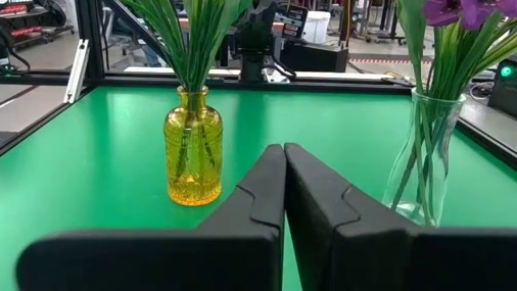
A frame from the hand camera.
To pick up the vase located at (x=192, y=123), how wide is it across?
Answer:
Close to 5.8 centimeters.
